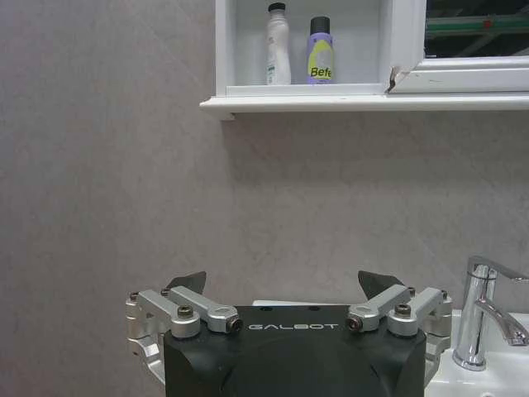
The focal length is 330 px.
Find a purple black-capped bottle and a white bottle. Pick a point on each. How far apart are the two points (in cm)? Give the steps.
Purple black-capped bottle: pixel (320, 53), depth ≈ 55.1 cm
White bottle: pixel (278, 68), depth ≈ 56.6 cm
Gap across the image ≈ 7.4 cm
Depth gap = 56.6 - 55.1 = 1.5 cm
Total distance = √(gap across the image² + depth gap²) = √(7.4² + 1.5²) = 7.6 cm
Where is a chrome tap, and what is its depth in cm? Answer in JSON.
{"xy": [482, 275], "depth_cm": 52.3}
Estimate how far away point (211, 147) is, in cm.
65.9
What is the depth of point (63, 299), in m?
0.74
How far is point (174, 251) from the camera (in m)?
0.69
